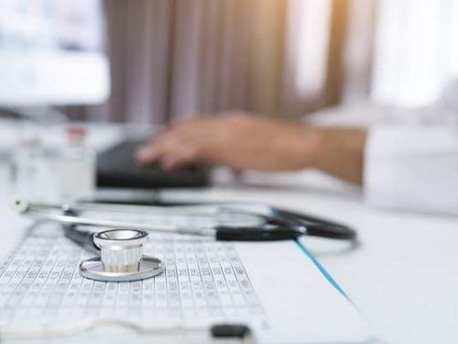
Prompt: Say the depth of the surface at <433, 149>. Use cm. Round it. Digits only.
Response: 78

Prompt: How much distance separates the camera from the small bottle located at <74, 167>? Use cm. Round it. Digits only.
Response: 77

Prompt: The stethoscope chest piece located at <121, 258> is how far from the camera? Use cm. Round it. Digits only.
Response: 49

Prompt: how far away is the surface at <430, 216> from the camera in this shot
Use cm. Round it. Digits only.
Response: 76

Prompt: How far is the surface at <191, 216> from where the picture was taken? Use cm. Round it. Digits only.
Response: 67

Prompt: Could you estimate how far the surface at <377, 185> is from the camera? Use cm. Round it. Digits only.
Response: 78

